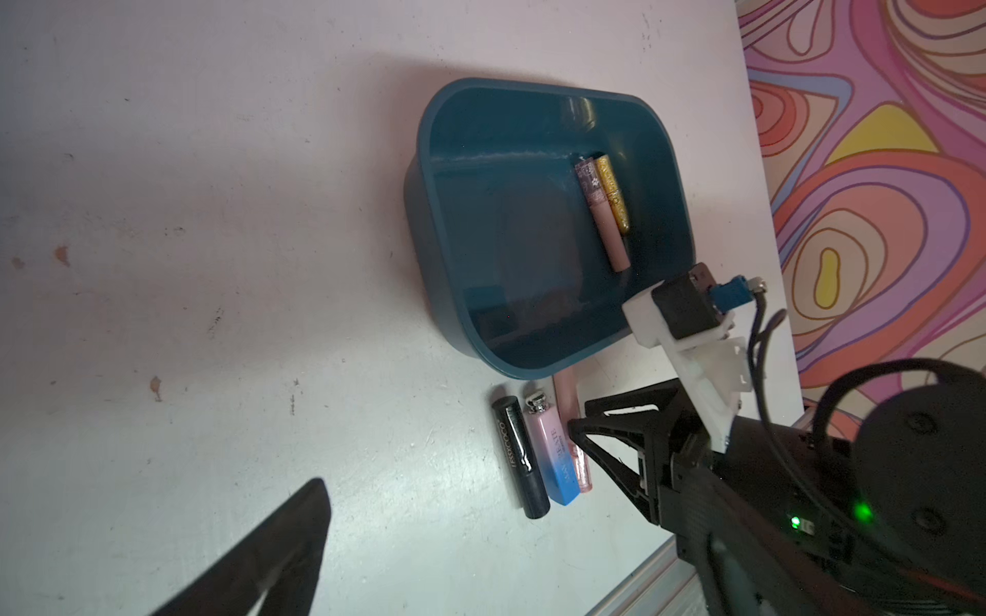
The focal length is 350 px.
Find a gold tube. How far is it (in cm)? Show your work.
Pixel: (614, 191)
Opposite edges: (600, 156), (628, 233)
Size in pixels = √((628 - 600)² + (233 - 156)²) = 82 px
True size ≈ 7.4 cm
Depth = focal length · true size / size in pixels = 350 · 7.4 / 82 = 31.6 cm
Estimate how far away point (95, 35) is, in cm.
15.8
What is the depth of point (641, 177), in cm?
32.4
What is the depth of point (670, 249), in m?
0.318
